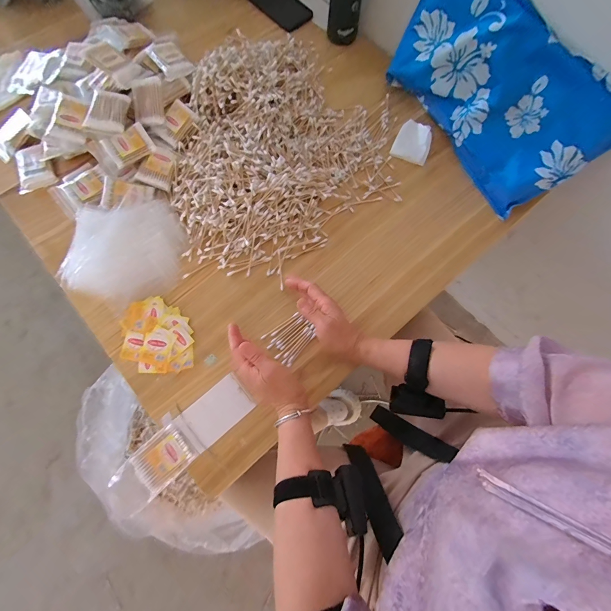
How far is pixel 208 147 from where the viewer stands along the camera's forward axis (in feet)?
1.694

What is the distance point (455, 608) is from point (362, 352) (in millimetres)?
242

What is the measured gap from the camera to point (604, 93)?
38.0 cm

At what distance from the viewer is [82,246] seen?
0.472m

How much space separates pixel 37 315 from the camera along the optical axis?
1.066 metres

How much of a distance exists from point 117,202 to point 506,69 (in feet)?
2.056

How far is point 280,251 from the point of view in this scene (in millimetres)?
501

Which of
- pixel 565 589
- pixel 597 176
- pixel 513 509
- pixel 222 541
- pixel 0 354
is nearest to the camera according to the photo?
pixel 565 589

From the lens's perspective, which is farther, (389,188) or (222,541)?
(222,541)

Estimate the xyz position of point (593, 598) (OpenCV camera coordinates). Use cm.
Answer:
(14.9, 15.1, 15.8)

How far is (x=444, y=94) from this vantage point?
1.709 feet

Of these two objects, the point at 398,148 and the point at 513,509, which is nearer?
the point at 513,509

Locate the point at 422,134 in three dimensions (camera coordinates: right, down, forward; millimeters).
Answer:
(207, -304, 541)

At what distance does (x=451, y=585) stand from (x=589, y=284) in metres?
0.684

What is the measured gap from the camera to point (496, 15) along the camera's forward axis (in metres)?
0.422

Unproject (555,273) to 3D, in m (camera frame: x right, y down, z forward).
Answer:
(0.546, -0.069, 0.667)

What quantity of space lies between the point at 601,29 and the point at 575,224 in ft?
1.090

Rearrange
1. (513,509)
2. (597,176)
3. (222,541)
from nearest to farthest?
1. (513,509)
2. (597,176)
3. (222,541)

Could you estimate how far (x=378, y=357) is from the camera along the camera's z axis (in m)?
0.391

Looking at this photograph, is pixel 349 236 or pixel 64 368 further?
pixel 64 368

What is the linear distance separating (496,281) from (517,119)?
1.330ft

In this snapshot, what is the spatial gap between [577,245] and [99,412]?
3.541 feet

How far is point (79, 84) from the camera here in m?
0.521
